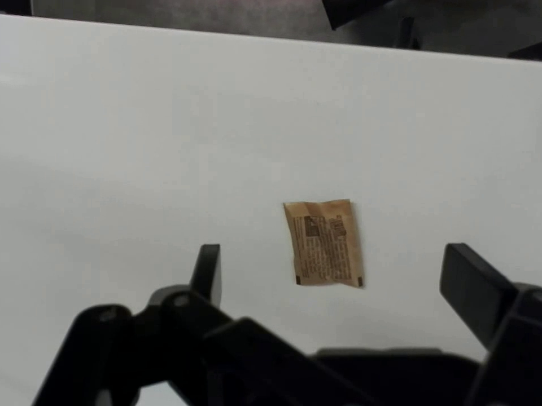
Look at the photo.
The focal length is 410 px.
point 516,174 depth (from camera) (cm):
23
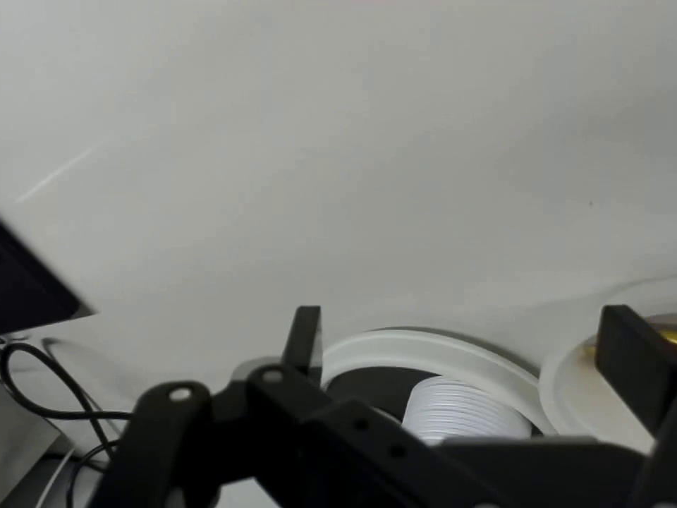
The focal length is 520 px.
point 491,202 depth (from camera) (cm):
29
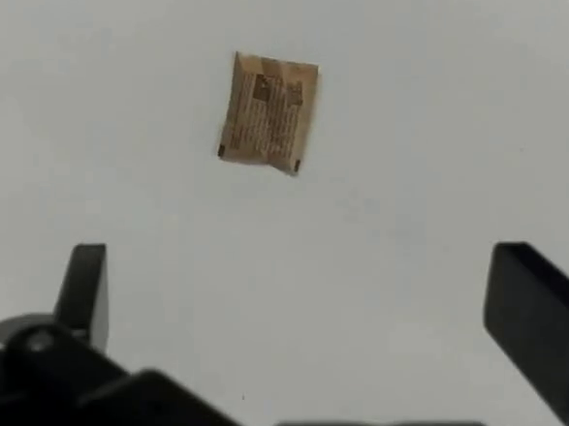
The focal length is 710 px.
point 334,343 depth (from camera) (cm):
45
